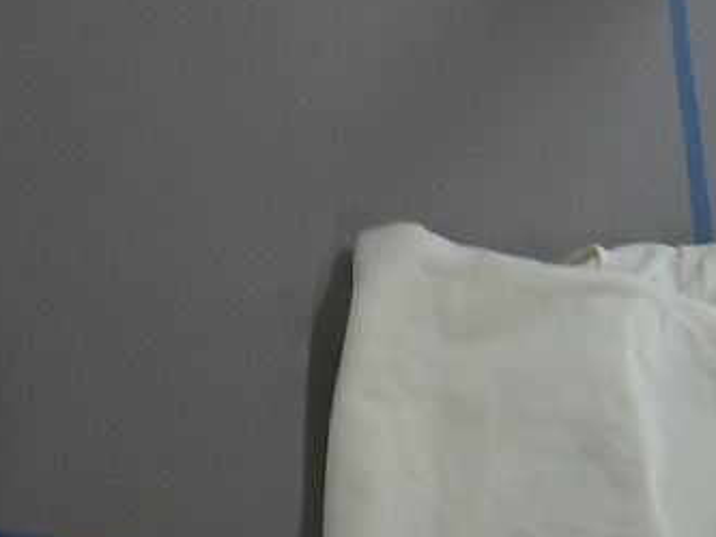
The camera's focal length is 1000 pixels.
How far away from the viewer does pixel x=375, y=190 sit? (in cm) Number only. 36.0
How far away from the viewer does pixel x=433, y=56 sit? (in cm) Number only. 39.9
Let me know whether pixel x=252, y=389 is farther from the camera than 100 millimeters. yes
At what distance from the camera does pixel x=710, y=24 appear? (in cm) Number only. 49.2
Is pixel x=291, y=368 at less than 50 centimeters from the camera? yes
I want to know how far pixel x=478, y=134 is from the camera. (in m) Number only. 0.394
